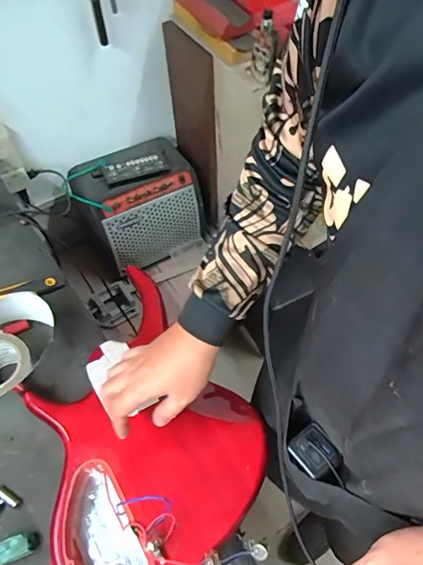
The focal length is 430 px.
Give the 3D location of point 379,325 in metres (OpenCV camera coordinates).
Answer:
(0.111, 0.029, 0.271)

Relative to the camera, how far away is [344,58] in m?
0.231

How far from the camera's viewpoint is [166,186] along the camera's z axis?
3.867 ft

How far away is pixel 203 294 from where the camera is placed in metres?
0.461

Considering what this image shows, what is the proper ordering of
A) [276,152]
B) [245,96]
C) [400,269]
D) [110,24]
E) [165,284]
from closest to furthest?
[400,269]
[276,152]
[110,24]
[245,96]
[165,284]

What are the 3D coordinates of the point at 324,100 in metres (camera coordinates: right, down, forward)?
(0.067, -0.104, 0.260)

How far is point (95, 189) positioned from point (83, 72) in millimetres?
261

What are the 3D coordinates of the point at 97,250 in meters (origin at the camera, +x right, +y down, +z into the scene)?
(-0.373, -0.093, 1.473)

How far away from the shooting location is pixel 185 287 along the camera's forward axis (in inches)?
49.69

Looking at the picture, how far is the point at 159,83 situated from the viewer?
123.5 cm

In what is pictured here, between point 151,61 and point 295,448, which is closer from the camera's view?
point 295,448

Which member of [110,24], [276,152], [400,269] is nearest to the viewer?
[400,269]

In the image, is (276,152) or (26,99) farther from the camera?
(26,99)

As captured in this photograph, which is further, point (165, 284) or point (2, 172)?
point (165, 284)

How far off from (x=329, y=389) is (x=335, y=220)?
166 millimetres

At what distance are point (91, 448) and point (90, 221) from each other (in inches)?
36.70

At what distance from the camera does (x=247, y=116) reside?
1.158 metres

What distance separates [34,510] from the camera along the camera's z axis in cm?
58.2

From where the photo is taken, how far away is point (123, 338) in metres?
1.171

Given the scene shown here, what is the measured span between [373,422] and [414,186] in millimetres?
168

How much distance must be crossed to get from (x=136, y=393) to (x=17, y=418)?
0.933 feet

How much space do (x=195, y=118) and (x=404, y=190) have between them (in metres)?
1.016

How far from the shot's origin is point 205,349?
0.472 meters
